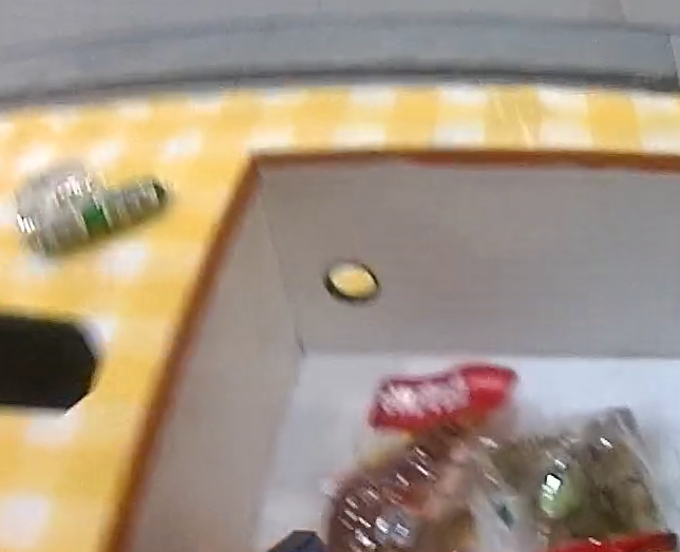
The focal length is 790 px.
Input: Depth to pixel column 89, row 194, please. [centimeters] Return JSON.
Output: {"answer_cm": 44.6}
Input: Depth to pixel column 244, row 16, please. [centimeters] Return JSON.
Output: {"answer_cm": 157.8}
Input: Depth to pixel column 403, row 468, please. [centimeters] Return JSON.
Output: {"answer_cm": 28.1}
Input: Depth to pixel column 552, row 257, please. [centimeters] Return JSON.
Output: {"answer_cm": 29.6}
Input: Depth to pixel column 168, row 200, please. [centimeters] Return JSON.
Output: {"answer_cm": 46.9}
